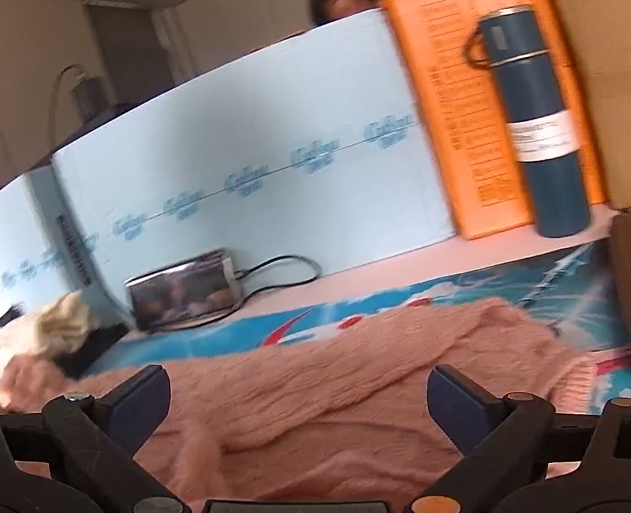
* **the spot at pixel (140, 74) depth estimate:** 3.662 meters
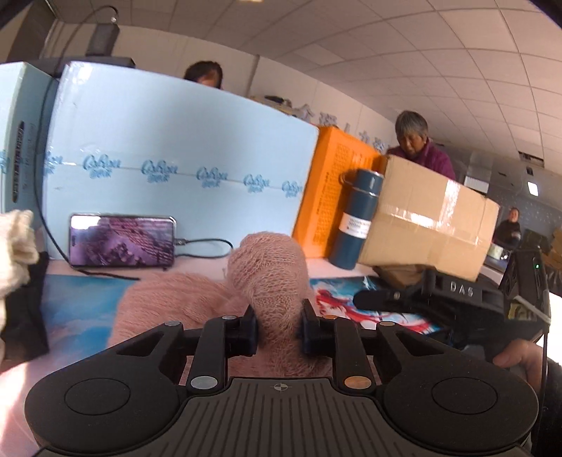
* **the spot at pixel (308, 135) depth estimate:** 0.484 meters
